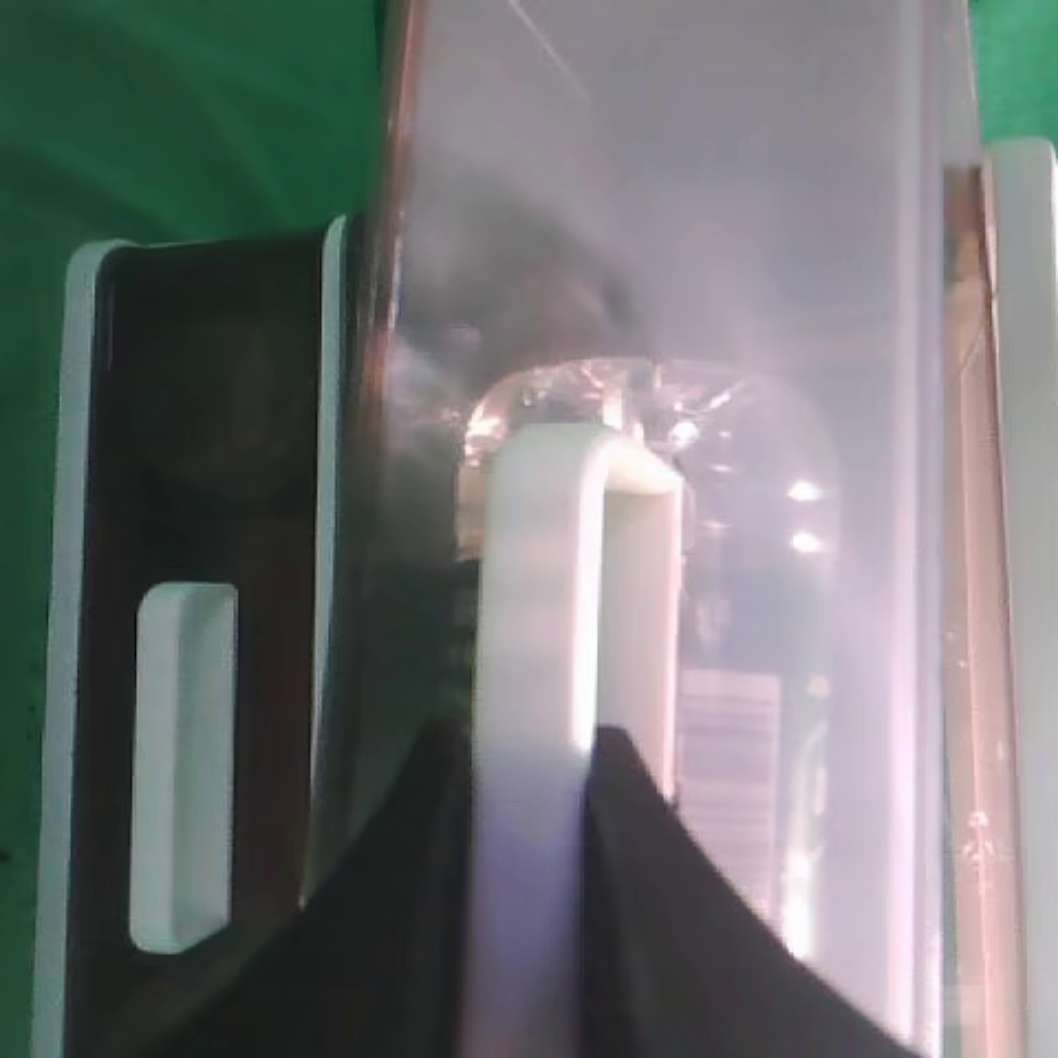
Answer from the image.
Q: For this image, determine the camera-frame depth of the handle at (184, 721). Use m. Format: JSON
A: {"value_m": 0.288}
